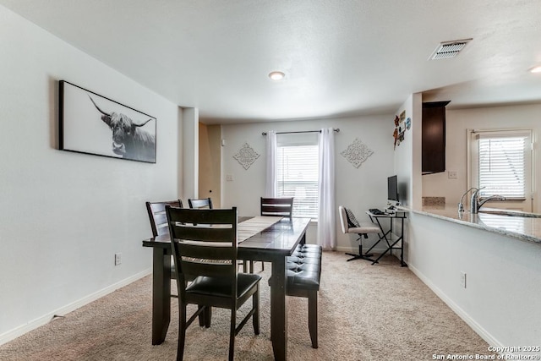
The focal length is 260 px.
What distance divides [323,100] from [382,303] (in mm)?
2573

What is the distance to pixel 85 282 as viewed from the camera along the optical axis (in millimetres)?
2434

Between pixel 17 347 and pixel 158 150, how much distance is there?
2286 millimetres

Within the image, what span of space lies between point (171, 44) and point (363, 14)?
5.00 ft

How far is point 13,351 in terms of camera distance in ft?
5.74

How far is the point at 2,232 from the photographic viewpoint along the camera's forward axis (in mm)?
1817

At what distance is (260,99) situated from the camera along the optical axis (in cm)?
359

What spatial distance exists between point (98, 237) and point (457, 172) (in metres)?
4.81

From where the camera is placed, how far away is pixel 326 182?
451cm

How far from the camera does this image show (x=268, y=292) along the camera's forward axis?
2734 mm

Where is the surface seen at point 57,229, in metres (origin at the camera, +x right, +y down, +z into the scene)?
(-1.76, 0.41, 2.18)

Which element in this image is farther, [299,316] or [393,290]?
[393,290]

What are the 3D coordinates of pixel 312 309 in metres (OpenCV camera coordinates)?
(0.29, 0.89, 1.81)

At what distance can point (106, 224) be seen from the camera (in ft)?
8.68

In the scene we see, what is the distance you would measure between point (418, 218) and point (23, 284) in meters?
3.87

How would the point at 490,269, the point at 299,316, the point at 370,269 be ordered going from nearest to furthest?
the point at 490,269 < the point at 299,316 < the point at 370,269

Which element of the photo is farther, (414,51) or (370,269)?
(370,269)

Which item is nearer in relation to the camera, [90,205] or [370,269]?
[90,205]

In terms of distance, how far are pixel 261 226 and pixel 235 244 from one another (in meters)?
0.96

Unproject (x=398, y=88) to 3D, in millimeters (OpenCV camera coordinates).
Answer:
(1550, -1116, 3186)

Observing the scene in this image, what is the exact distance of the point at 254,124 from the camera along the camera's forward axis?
16.3 feet

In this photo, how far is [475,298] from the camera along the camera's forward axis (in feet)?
6.71

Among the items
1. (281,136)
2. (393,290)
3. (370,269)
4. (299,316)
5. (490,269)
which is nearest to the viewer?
(490,269)
